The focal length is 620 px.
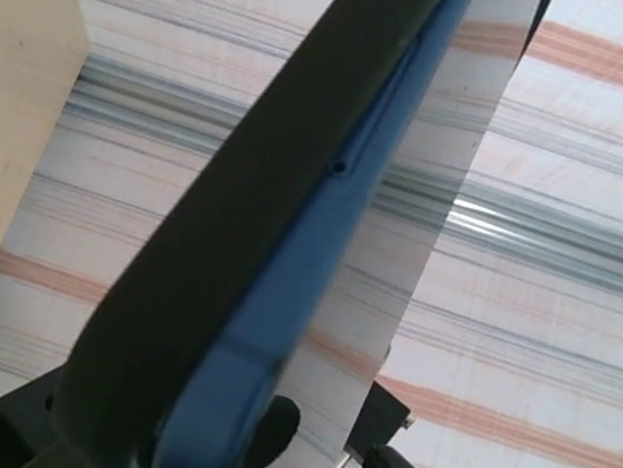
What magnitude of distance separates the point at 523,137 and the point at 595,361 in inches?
12.95

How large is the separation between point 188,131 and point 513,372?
514 mm

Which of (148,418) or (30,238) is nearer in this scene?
(148,418)

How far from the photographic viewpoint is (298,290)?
0.184 feet

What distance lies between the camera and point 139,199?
76.2 centimetres

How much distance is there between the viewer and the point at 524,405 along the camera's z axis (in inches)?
30.88

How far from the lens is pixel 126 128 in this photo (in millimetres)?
786

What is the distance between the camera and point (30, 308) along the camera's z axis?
2.280 feet

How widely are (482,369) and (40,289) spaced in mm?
554

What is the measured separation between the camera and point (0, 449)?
13.9 cm

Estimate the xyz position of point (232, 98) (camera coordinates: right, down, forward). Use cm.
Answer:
(-9.9, -16.7, 76.3)

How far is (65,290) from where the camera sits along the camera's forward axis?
710mm

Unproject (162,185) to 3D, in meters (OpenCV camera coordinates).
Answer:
(-0.191, -0.062, 0.774)

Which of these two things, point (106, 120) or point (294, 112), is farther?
point (106, 120)

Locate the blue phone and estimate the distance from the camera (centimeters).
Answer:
(236, 405), 5.2 centimeters

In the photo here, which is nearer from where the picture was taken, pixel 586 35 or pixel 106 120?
pixel 586 35

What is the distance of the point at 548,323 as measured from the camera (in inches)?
32.41

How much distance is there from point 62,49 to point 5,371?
0.370 m

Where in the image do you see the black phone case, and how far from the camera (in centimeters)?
(244,193), 5.7 centimeters
